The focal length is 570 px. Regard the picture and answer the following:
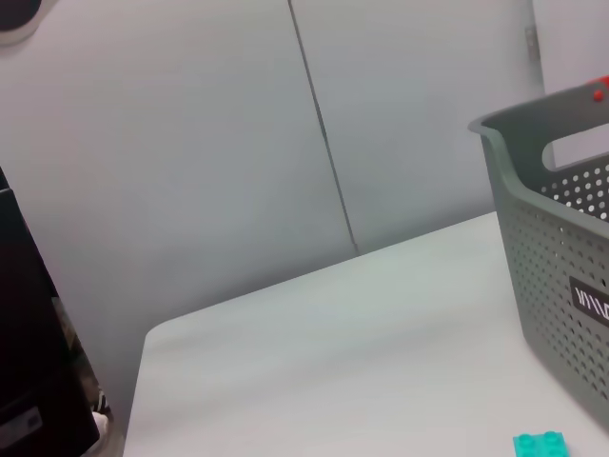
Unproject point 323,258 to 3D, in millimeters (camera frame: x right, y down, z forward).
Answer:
(18, 39, 819)

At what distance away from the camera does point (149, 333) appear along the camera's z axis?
2.464 ft

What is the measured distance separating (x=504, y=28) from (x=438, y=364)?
1.551 ft

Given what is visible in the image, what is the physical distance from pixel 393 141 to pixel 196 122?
26.4 cm

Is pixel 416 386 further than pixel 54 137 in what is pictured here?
No

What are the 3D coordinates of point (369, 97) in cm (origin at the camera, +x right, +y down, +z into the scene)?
(7.9, -17.7, 76.4)

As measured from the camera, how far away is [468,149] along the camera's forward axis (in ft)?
2.646

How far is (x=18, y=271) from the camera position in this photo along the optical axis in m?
0.650

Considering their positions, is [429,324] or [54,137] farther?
[54,137]

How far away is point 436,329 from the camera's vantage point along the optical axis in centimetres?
56.0

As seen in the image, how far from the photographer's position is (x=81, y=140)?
721 mm

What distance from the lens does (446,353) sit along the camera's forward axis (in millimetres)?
517

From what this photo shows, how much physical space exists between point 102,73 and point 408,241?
0.447 meters

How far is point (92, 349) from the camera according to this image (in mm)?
794

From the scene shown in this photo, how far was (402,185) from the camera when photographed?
0.809 meters

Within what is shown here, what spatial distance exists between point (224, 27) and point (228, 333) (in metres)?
0.372

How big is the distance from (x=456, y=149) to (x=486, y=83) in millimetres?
94

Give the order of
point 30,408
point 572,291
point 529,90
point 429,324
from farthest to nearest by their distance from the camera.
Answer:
point 529,90 → point 30,408 → point 429,324 → point 572,291

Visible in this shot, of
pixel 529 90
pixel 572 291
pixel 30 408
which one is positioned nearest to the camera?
pixel 572 291

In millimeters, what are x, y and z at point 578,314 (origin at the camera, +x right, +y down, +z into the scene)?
(168, 52, 364)

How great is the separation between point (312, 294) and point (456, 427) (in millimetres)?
316

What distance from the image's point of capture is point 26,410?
67.3 centimetres

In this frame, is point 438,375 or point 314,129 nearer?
point 438,375
